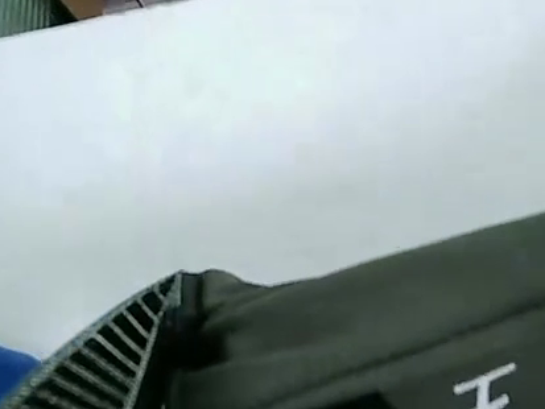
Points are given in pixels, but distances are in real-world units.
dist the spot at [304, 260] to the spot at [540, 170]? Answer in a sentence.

A string stretched from the spot at [304, 260] to the spot at [540, 170] would measure 11.6 cm.

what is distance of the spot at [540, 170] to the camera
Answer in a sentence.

In this image, the depth of the spot at [540, 170] is roughly 28.6 cm.

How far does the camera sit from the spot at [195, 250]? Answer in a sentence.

The distance between the lens and the spot at [195, 250] is 29.7 cm.

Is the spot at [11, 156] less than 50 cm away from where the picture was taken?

yes

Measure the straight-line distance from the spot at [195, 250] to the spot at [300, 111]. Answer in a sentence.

The distance from the spot at [195, 250] to the spot at [300, 111] is 9.2 cm.

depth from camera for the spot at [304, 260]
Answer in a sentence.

The spot at [304, 260] lies at roughly 28.7 cm from the camera.

